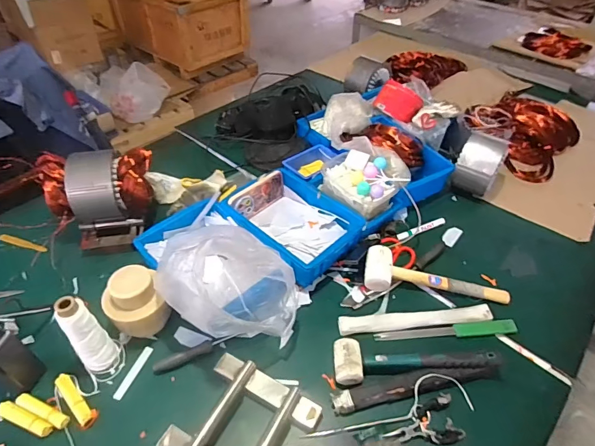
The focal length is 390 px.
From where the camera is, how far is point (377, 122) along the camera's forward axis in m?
1.106

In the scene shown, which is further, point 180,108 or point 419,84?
point 180,108

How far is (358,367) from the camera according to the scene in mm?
670

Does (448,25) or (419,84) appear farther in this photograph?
(448,25)

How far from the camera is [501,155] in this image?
0.961 meters

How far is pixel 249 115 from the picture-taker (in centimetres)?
114.7

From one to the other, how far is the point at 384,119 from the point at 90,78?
213.2 cm

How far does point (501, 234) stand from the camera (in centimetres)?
95.1

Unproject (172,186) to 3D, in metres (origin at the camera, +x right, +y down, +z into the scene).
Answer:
(-0.323, -0.095, 1.023)

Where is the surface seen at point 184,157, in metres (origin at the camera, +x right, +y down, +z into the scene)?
(-0.334, -0.192, 1.163)

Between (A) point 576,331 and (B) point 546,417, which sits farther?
(A) point 576,331

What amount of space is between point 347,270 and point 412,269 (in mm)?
138

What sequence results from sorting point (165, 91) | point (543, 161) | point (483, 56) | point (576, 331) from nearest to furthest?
1. point (576, 331)
2. point (543, 161)
3. point (483, 56)
4. point (165, 91)

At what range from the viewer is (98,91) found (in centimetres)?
239.9

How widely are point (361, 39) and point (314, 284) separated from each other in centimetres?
141.9

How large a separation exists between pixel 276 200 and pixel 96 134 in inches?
35.77

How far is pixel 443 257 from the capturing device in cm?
89.7

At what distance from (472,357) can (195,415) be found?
485 millimetres

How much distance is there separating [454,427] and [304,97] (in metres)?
0.973

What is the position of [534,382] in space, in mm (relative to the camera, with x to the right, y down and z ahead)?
(415, 280, 691)

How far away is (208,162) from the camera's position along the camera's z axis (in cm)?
112.0

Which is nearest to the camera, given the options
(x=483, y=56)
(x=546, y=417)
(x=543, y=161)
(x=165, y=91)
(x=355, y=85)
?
(x=546, y=417)

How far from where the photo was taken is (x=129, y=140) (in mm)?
2266
